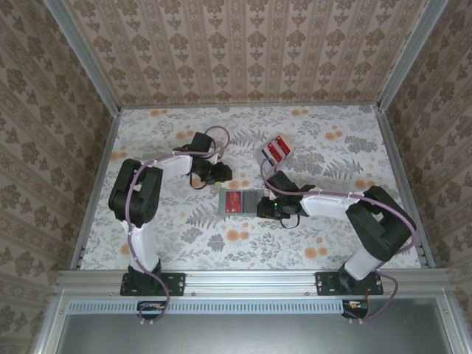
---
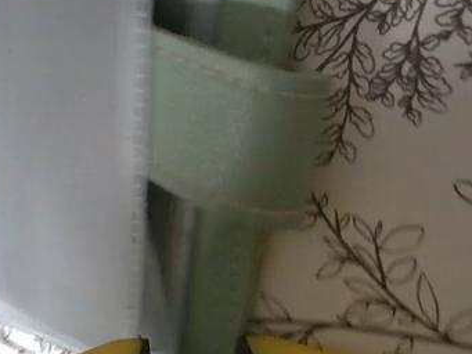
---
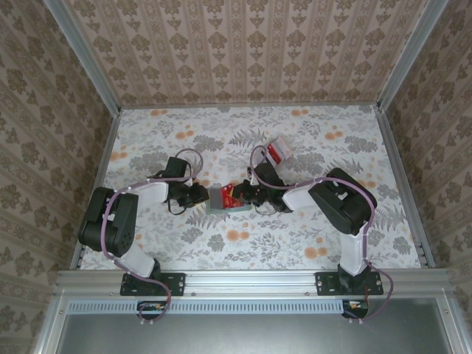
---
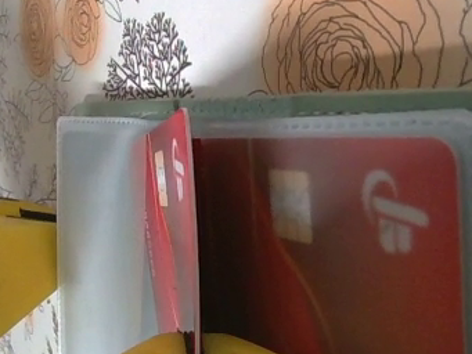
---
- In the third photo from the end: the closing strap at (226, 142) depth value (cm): 8
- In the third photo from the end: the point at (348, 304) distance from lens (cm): 9
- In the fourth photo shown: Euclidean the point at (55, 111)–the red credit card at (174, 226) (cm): 11
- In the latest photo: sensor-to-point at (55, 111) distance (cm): 19
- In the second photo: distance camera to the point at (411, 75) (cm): 7
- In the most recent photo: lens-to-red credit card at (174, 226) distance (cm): 10
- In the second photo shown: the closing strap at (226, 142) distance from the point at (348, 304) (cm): 3
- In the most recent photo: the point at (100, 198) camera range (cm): 14
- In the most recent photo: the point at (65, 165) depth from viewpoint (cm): 14
